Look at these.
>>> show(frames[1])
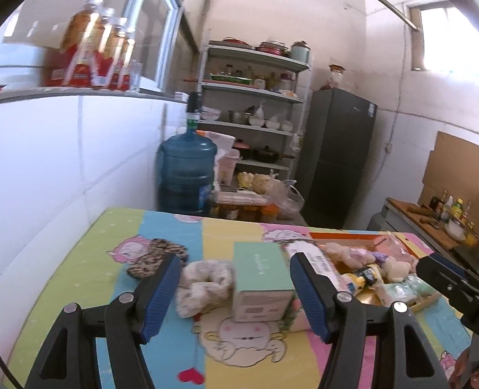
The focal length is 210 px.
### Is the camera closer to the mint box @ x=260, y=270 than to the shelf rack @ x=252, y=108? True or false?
True

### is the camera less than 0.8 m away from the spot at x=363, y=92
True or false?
False

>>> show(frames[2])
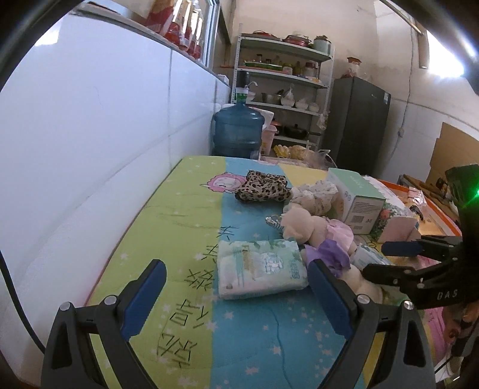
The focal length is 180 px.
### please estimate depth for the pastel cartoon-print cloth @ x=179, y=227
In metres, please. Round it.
About 0.2 m

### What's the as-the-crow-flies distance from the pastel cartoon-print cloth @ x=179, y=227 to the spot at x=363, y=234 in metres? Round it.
About 0.3 m

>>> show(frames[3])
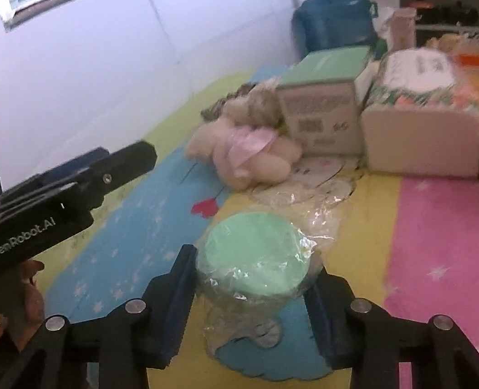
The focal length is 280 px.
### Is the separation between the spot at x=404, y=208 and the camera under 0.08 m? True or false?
False

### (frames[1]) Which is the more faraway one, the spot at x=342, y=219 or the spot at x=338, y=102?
The spot at x=342, y=219

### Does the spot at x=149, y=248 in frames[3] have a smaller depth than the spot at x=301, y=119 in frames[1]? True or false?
True

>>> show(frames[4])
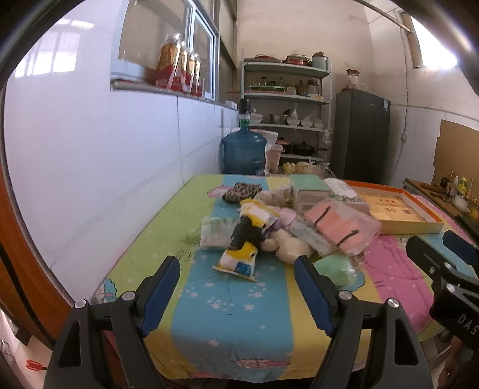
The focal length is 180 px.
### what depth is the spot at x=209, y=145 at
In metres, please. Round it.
About 0.8 m

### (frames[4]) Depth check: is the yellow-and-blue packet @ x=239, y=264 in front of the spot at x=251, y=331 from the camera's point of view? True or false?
False

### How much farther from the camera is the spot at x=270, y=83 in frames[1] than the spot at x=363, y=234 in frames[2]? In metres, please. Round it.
1.7 m

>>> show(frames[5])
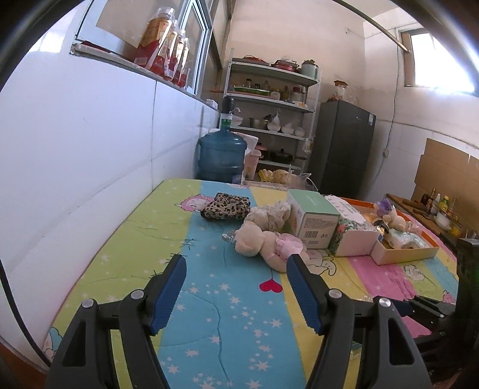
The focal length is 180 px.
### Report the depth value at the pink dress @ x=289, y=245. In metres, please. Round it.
About 0.2 m

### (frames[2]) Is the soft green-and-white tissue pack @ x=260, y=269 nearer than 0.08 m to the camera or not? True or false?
False

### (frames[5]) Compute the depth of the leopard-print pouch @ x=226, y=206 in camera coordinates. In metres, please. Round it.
About 0.3 m

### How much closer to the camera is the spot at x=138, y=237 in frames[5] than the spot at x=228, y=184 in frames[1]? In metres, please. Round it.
1.2 m

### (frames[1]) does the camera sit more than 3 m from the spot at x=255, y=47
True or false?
False

